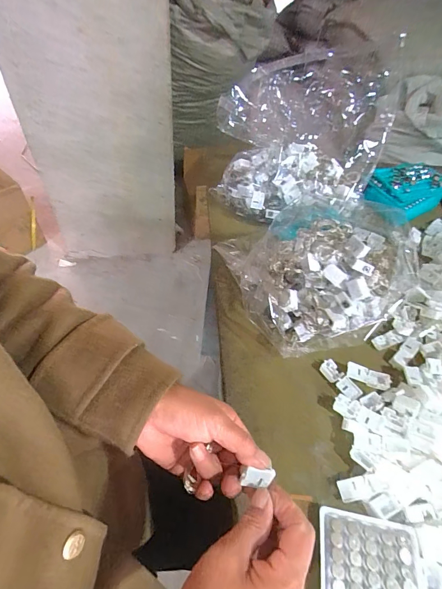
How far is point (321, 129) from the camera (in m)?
0.450
